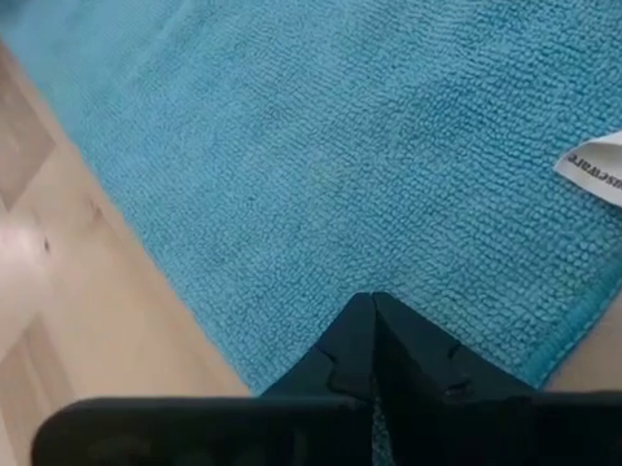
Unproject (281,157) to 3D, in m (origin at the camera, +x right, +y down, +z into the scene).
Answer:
(-0.009, -0.025, 0.140)

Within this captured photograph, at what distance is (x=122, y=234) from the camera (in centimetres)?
17.3

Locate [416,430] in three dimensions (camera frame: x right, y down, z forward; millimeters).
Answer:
(18, 33, 70)

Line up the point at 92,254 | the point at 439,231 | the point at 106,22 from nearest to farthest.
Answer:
the point at 439,231
the point at 92,254
the point at 106,22

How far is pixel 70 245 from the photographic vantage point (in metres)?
0.189

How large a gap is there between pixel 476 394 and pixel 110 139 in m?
0.191

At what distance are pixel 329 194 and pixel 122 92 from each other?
13.2 centimetres

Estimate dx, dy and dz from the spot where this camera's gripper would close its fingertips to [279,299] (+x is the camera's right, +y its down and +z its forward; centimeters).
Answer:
(-2.5, 0.1, 1.7)

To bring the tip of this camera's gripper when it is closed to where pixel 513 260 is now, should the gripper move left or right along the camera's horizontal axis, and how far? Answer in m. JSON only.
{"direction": "right", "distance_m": 0.032}

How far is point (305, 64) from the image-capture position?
146 mm

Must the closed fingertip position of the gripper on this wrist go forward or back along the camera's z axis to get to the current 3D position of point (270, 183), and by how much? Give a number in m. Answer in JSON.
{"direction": "forward", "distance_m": 0.031}

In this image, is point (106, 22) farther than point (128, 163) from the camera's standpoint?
Yes

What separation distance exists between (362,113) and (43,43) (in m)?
0.238

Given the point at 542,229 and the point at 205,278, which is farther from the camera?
the point at 205,278

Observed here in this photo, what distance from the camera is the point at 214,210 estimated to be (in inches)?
5.88

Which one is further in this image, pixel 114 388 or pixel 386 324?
pixel 114 388

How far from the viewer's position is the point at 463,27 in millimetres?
119

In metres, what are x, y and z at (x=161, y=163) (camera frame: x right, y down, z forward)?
(-0.060, -0.028, 0.172)

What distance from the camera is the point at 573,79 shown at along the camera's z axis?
0.327 feet

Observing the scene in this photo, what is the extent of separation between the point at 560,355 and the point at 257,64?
137 mm

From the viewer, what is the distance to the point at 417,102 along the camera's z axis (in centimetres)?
12.0

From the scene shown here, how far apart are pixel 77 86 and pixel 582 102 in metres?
0.233

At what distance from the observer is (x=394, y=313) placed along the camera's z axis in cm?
8.9

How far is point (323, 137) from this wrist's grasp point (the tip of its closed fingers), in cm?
5.7

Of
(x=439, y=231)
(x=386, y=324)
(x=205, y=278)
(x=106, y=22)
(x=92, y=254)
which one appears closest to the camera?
(x=386, y=324)

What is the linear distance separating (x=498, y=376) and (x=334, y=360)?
0.083ft

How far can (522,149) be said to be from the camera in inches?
3.99
